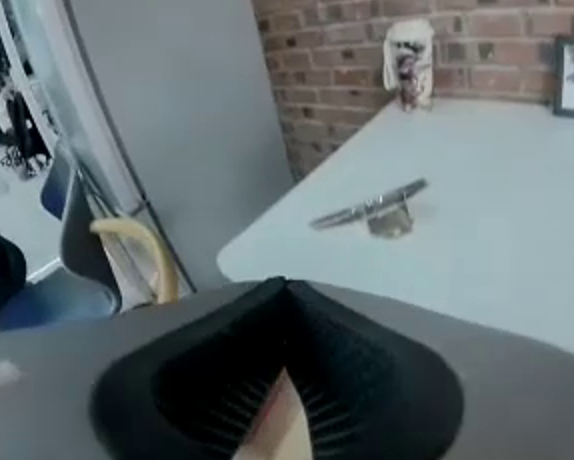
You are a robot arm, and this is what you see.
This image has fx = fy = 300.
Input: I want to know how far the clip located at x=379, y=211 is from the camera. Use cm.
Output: 37.1 centimeters.
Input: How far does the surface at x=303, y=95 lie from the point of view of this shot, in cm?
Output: 85.5 centimeters.
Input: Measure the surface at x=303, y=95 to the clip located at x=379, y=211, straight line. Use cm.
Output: 62.3 centimeters.
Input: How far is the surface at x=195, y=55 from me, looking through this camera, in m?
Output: 0.606 meters.
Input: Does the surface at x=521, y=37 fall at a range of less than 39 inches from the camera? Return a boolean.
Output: True
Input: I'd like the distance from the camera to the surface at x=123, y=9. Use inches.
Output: 17.4 inches.
